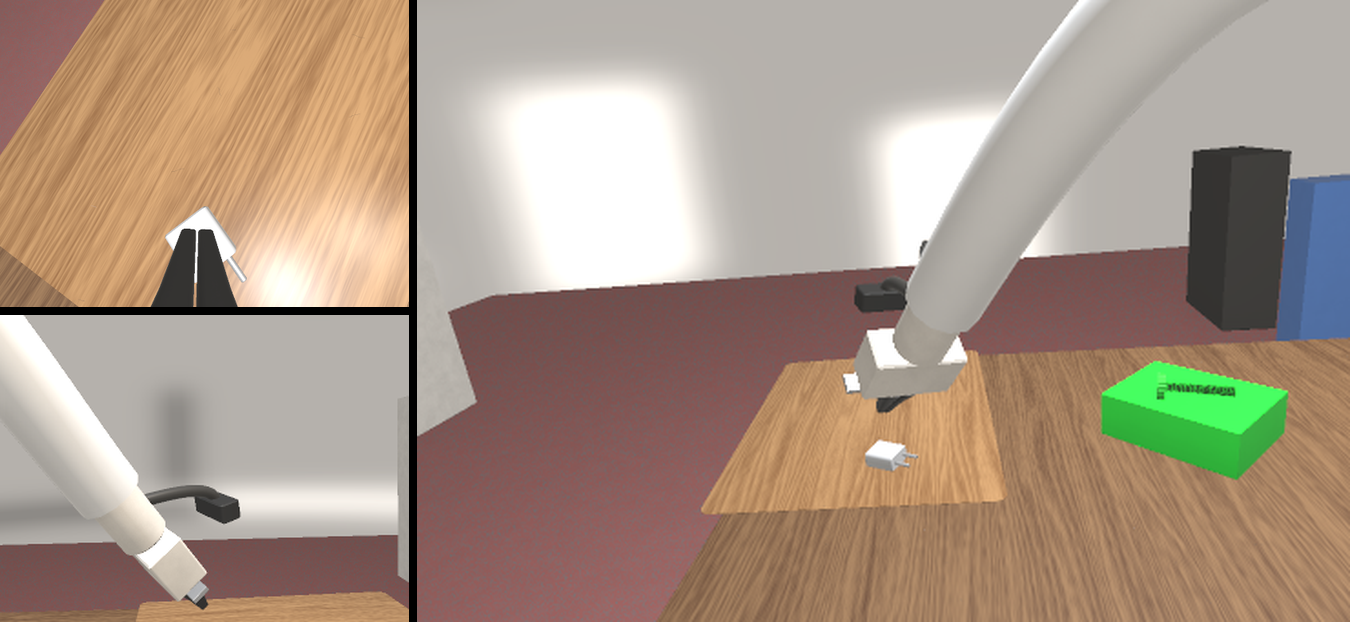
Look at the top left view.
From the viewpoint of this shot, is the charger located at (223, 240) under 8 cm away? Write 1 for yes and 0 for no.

0

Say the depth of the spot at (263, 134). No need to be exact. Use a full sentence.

The distance between the lens and the spot at (263, 134) is 18 cm.

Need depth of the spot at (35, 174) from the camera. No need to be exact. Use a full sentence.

The spot at (35, 174) sits 19 cm from the camera.

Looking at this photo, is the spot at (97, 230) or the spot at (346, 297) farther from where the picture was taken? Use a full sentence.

Depth comparison of the spot at (97, 230) and the spot at (346, 297): the farther is the spot at (97, 230).

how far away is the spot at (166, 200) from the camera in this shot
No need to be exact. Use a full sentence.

The camera sees the spot at (166, 200) at a depth of 17 cm.

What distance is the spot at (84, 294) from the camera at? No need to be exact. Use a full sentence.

From where the picture was taken, the spot at (84, 294) is about 17 cm away.

